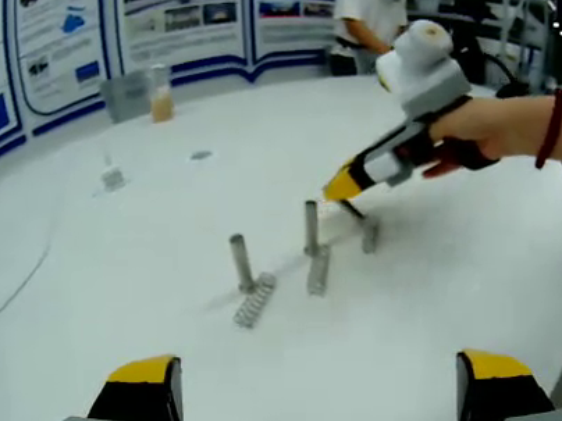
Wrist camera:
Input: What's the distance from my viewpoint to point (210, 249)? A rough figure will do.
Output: 31 cm
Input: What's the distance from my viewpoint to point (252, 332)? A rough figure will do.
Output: 22 cm
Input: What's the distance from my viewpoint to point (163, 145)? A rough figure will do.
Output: 63 cm
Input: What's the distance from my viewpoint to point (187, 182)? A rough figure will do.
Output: 45 cm
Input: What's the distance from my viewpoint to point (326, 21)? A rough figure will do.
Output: 227 cm
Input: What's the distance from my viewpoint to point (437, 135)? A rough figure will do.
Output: 22 cm
